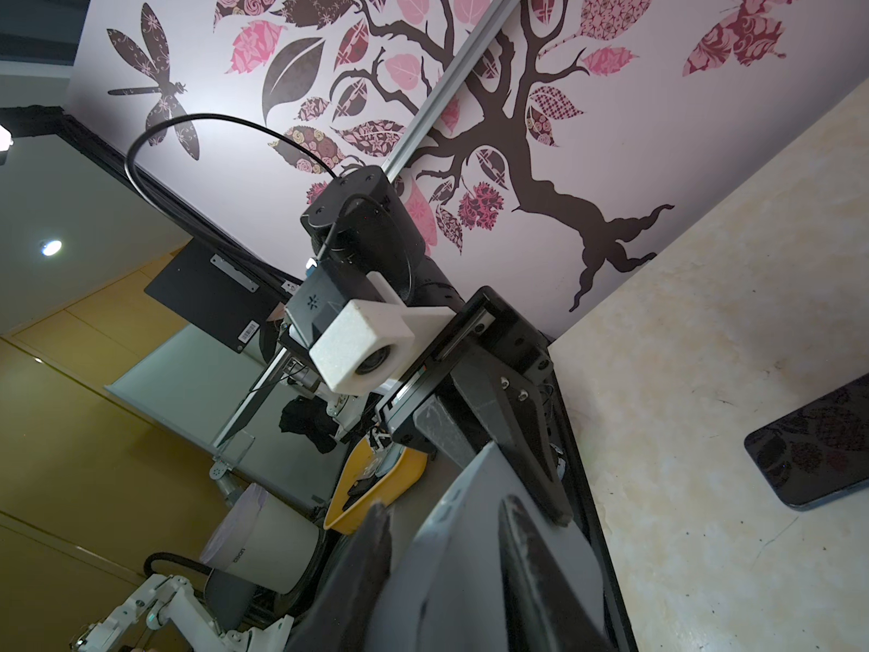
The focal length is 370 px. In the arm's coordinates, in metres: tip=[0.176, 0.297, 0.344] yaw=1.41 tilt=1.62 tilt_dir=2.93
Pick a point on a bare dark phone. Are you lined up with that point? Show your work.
Bare dark phone: pixel (868, 433)
Spot straight below the gripper: (444, 519)
Error right in the image ≈ 0.149 m
Error up in the image ≈ 0.159 m
Image right, in the arm's axes = (cos(yaw), sin(yaw)) = (cos(1.41), sin(1.41)) = (0.160, 0.987)
Image up, in the arm's axes = (-sin(yaw), cos(yaw)) = (-0.987, 0.160)
Move = error right * image right + error up * image up = 0.149 * (0.160, 0.987) + 0.159 * (-0.987, 0.160) = (-0.133, 0.173) m
Target = tip + move = (0.176, 0.297) + (-0.133, 0.173) = (0.043, 0.470) m
Length of the move = sqrt((-0.133)^2 + 0.173^2) = 0.218 m
Lined up (within 0.02 m)? 0.218 >= 0.02, so no
